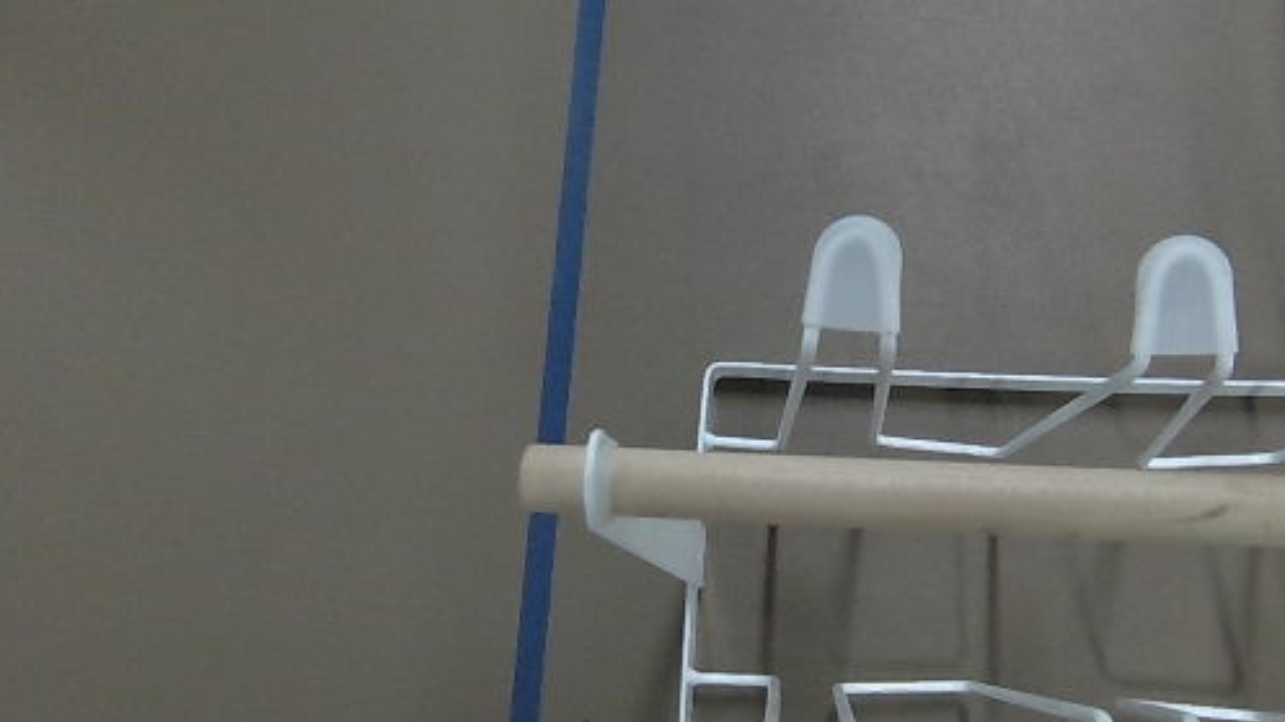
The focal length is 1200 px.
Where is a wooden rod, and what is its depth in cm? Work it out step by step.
Position in the image: (725, 487)
Endpoints: (1100, 540), (1102, 470)
Span in the image = √((1102 - 1100)² + (540 - 470)²) = 70 px
Physical span ≈ 1.3 cm
Depth = focal length × physical span / span in the image = 1200 × 1.3 / 70 = 22.3 cm
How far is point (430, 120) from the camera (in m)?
0.440
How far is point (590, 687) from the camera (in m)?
0.395
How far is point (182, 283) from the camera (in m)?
0.435
